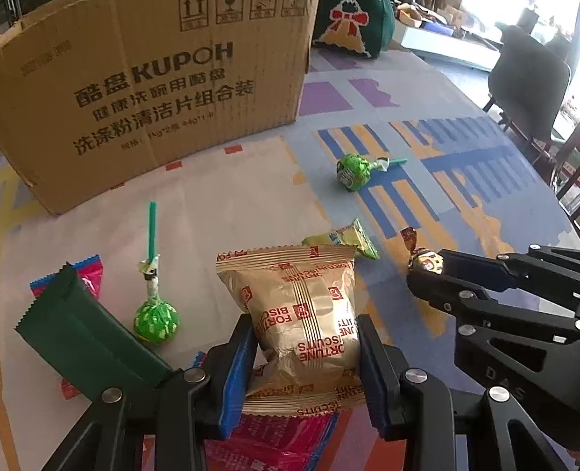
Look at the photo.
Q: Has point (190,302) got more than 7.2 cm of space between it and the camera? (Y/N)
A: Y
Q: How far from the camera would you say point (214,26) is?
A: roughly 13.2 cm
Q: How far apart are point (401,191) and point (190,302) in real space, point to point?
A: roughly 17.3 cm
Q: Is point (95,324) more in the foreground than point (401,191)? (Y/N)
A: Y
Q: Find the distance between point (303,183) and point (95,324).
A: roughly 16.4 cm
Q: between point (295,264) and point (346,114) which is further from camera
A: point (346,114)
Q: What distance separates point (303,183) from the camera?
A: roughly 20.9 cm
